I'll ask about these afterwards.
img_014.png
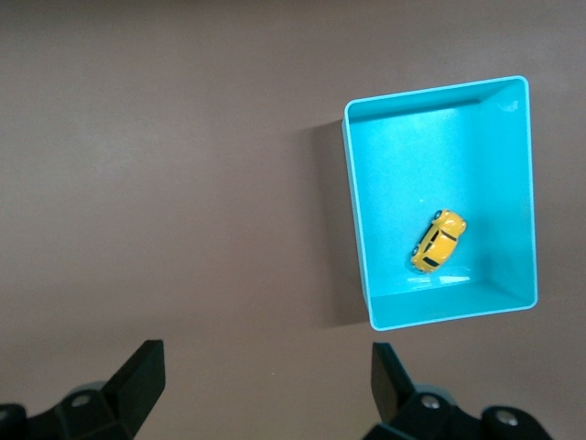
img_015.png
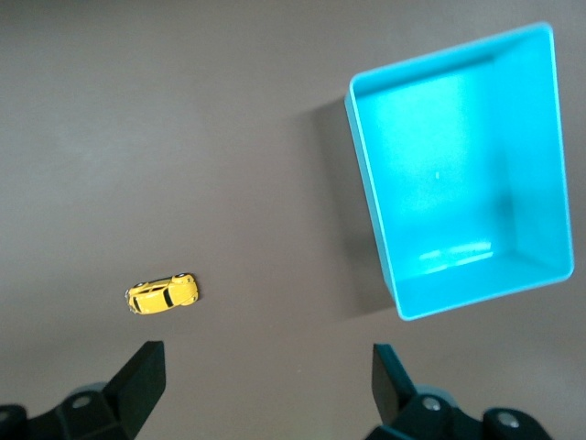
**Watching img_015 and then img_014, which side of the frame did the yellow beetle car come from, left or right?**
left

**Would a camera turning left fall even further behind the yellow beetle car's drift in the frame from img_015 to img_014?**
yes

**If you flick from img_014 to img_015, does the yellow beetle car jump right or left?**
left

